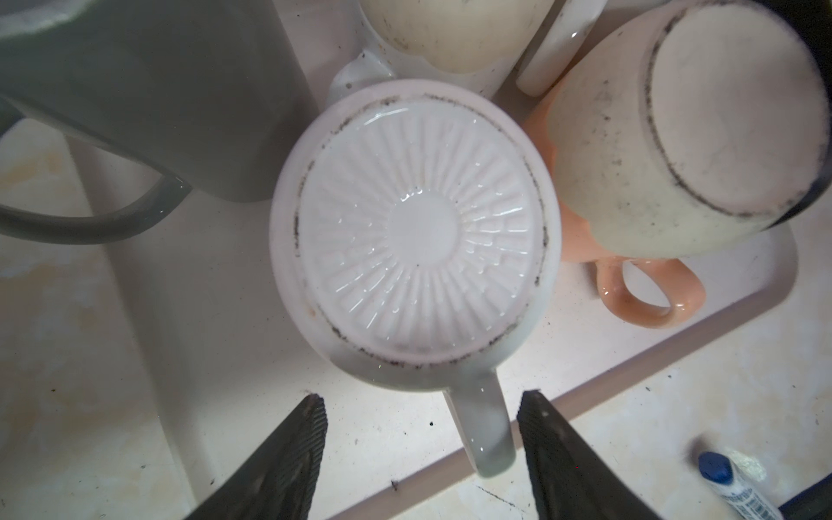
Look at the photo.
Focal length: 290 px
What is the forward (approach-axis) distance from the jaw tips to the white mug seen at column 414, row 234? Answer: 1.6 cm.
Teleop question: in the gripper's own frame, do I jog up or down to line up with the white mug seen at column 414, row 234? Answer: Up.
